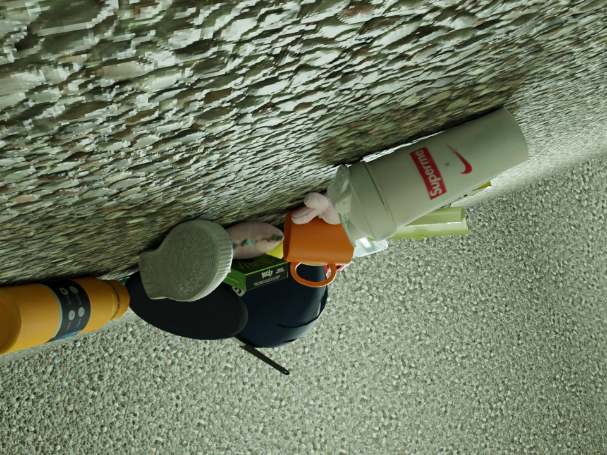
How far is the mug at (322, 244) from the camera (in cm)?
86.6
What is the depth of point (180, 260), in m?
0.679
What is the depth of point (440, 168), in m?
0.615
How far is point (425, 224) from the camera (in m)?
0.981
